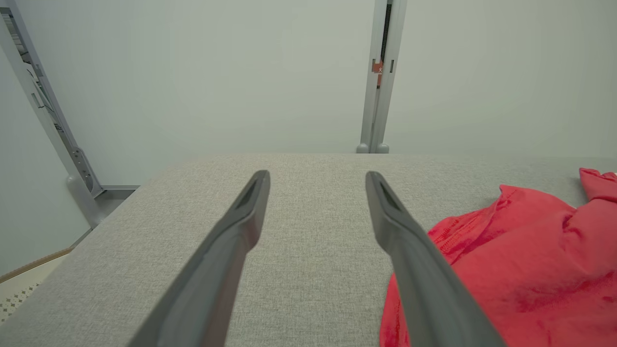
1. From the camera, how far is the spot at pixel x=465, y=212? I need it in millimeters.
Roughly 297 millimeters.
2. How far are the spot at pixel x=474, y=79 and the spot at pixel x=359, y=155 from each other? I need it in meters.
Roughly 0.519 meters.
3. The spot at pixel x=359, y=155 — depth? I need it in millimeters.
Roughly 448 millimeters.
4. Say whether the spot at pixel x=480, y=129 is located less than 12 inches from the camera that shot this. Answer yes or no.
No.
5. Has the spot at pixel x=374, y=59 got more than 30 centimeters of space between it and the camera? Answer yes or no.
Yes.
